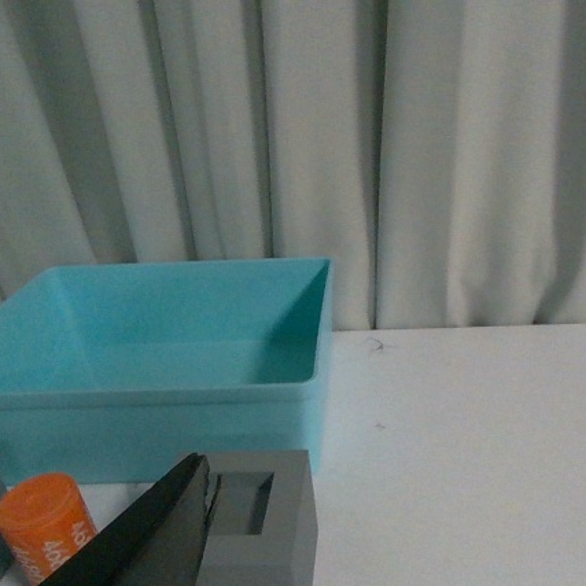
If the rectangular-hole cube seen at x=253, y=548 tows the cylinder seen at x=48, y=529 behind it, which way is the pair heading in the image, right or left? right
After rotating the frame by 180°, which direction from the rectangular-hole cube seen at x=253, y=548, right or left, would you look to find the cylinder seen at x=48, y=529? right
